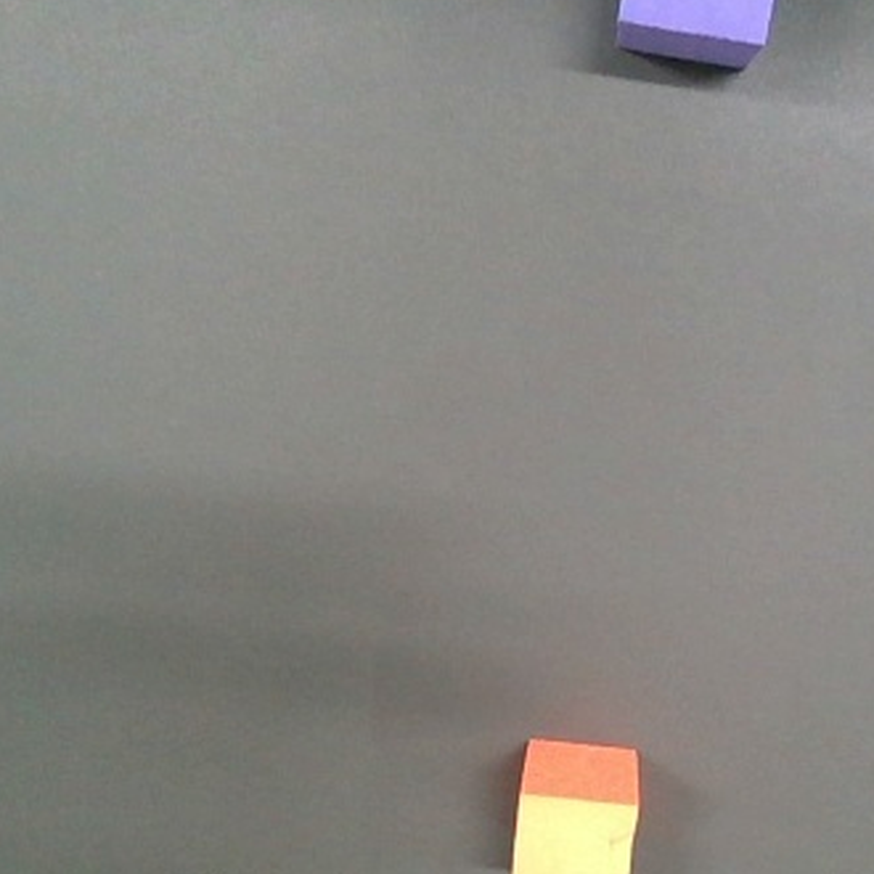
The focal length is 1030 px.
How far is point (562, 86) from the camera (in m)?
0.477
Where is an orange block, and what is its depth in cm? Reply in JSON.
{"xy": [576, 827], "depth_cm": 51.8}
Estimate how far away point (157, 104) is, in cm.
48.4
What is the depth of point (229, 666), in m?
0.563
